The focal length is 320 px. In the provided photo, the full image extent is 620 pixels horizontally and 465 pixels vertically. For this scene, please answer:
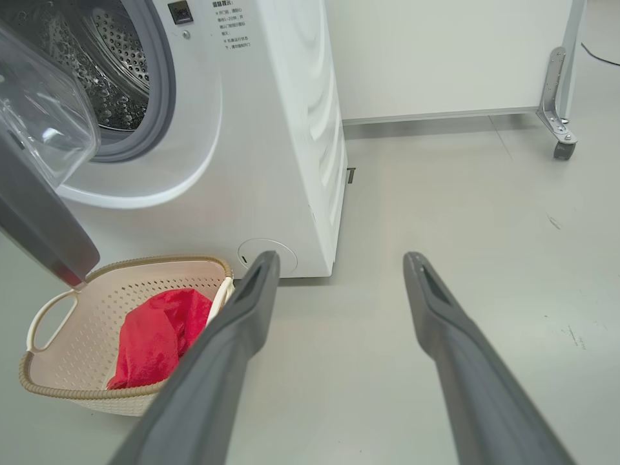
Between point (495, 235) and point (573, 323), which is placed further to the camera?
point (495, 235)

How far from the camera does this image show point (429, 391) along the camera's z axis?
425mm

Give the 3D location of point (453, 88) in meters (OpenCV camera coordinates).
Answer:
(0.387, -0.390, 0.835)

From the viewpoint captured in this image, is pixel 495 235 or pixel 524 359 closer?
pixel 524 359

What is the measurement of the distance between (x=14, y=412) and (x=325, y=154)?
68.8 centimetres

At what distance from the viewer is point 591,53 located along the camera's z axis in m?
1.22

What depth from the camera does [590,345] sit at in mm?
423

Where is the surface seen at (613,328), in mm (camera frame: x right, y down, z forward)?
(449, 142, 433)

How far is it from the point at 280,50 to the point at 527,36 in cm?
71.0

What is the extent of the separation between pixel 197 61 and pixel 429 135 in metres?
0.78

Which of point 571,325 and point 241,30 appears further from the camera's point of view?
point 571,325

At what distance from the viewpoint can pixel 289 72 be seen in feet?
1.25

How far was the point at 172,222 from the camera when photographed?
0.52 meters

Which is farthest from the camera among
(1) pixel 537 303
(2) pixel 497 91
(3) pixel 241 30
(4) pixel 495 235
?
(2) pixel 497 91

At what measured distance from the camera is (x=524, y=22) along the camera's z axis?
0.70 meters

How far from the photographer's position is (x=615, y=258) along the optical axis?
0.52 m

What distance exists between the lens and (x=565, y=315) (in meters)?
0.46

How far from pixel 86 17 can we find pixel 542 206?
40.12 inches

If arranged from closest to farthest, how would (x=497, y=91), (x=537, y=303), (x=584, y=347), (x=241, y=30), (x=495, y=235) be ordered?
1. (x=241, y=30)
2. (x=584, y=347)
3. (x=537, y=303)
4. (x=495, y=235)
5. (x=497, y=91)

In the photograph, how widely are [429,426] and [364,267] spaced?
0.952ft

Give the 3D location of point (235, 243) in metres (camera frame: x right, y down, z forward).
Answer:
(-0.125, 0.018, 0.542)

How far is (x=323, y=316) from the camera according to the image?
0.55m

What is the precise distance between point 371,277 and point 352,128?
0.66 m
